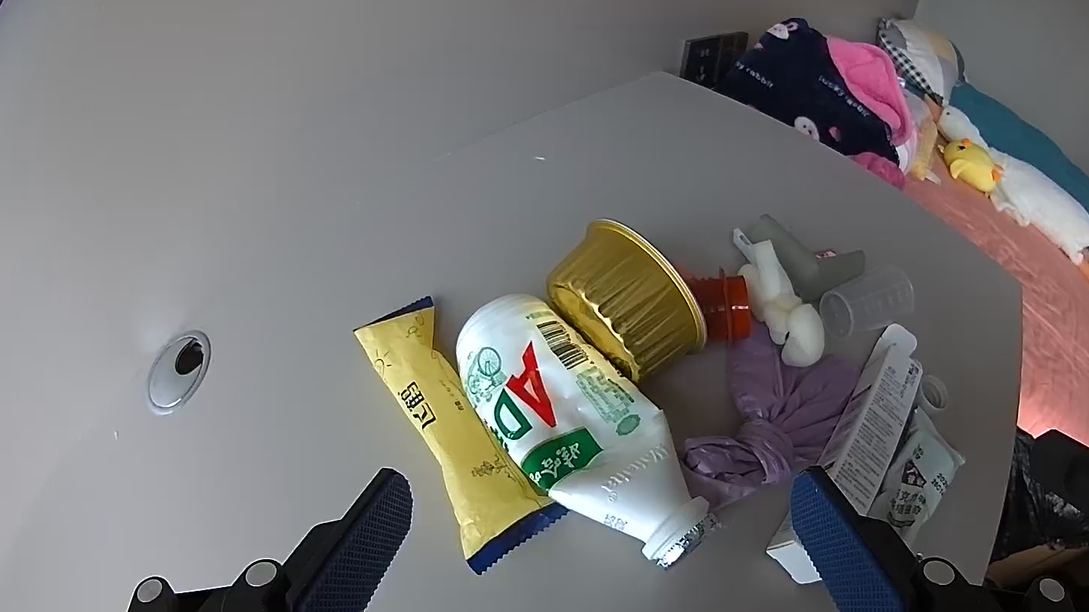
In camera directions, the knotted purple bag seen at (767, 416) must be moved to the orange cap seen at (726, 309) by 0.018m to the left, 0.052m up and 0.011m forward.
direction to move the orange cap seen at (726, 309) to reach the yellow snack wrapper, left or right: left
from the camera's view, the yellow snack wrapper is, relative to the gold foil cup, on the left.
